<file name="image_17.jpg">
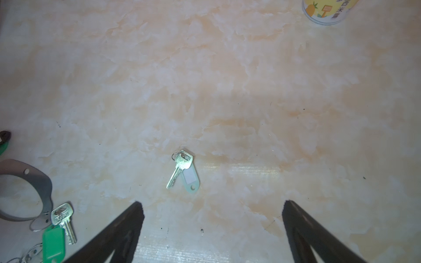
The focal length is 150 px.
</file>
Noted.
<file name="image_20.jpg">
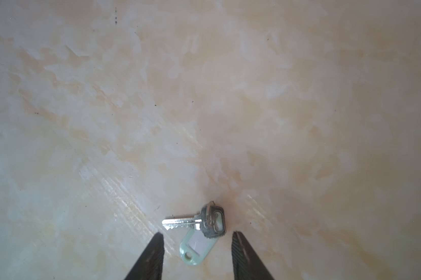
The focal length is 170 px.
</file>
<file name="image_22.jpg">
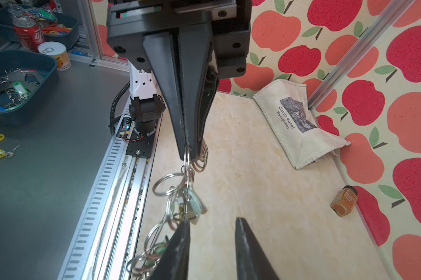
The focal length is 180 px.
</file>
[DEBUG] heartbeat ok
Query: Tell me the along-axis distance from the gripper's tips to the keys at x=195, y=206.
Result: 1.2 inches.
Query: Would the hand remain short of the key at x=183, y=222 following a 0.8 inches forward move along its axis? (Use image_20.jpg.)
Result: Yep.
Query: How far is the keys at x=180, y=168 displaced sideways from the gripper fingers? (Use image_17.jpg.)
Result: 1.7 inches to the left.
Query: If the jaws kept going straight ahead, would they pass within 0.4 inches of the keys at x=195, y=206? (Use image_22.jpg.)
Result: Nope.
